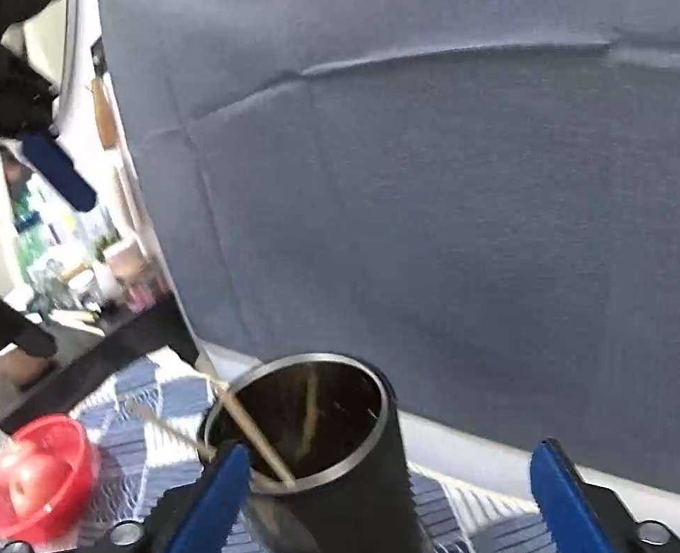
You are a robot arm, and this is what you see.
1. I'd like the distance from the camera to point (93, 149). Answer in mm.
584 millimetres
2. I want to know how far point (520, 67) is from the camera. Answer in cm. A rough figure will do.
20 centimetres
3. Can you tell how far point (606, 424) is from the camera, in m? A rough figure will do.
0.25 metres
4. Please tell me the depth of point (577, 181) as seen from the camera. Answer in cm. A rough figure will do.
20 centimetres
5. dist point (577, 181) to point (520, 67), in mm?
69 millimetres
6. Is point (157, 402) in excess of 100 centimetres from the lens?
nope
